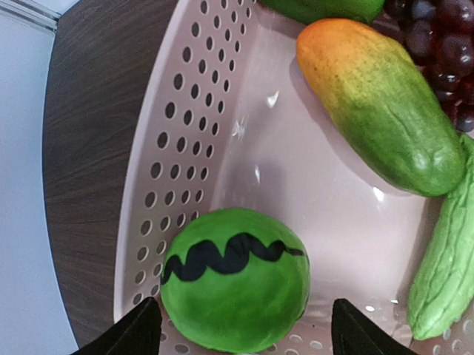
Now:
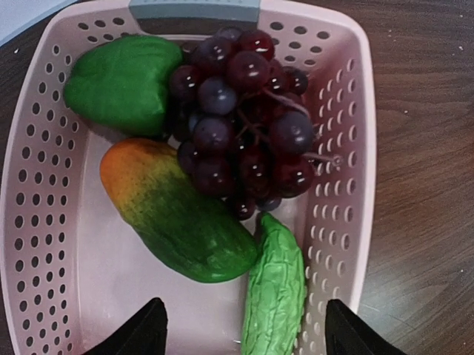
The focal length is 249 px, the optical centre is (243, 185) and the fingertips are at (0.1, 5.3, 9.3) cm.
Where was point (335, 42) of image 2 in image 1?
out of view
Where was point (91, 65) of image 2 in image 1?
out of view
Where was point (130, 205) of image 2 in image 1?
[354, 73]
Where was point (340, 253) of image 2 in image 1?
out of view
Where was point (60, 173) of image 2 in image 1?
[229, 53]
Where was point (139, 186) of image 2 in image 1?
[365, 56]
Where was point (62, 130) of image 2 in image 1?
[238, 8]
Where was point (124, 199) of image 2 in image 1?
[344, 65]
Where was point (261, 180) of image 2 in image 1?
out of view
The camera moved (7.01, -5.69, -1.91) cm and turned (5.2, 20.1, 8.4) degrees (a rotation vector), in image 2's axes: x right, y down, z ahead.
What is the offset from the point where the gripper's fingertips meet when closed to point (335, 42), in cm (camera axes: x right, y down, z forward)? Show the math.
In image 1: out of view, so can't triangulate
Estimated depth ≈ 13.2 cm
Right of the camera ≈ 5.8 cm
Down from the camera ≈ -9.0 cm
From the fingertips = (right, down, depth) - fingertips = (5.8, -9.0, 13.2) - (0.1, 5.3, 9.3) = (5.7, -14.3, 3.9) cm
Would closing now pinch that exact spot? no
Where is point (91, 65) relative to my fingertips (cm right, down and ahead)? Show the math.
In image 1: out of view, so can't triangulate
Estimated depth ≈ 13.2 cm
Right of the camera ≈ -10.1 cm
Down from the camera ≈ -8.0 cm
From the fingertips = (right, down, depth) - fingertips = (-10.1, -8.0, 13.2) - (0.1, 5.3, 9.3) = (-10.2, -13.3, 3.9) cm
Would closing now pinch that exact spot? no
